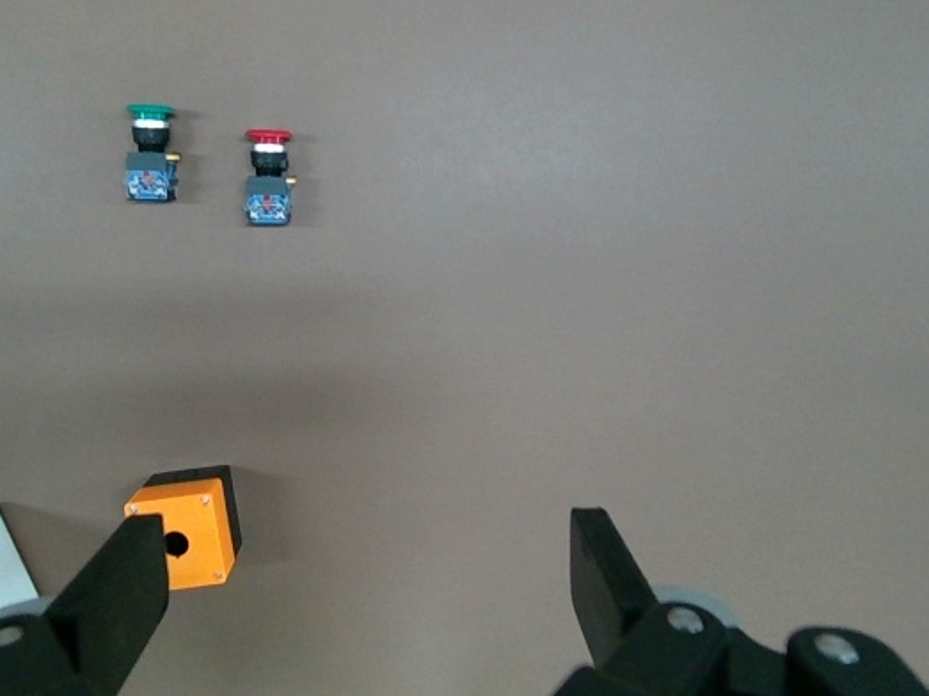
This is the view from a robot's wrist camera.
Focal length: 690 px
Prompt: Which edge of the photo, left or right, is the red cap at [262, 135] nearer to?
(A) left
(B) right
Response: A

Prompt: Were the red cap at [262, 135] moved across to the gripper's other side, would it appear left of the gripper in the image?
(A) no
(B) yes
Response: A

